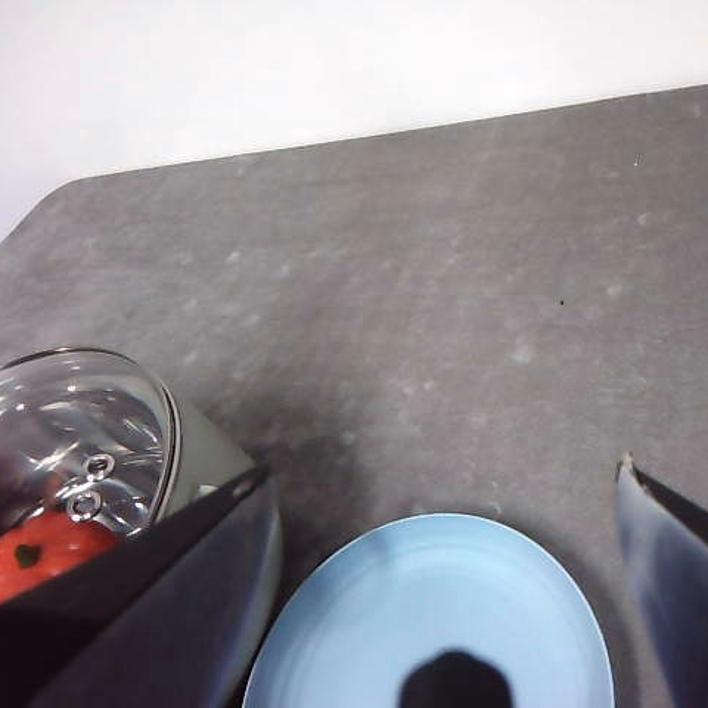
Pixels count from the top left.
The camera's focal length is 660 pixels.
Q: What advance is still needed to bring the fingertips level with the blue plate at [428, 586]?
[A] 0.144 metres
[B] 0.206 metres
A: B
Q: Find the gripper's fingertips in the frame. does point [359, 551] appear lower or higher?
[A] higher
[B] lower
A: B
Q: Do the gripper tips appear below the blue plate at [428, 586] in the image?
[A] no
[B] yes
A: A
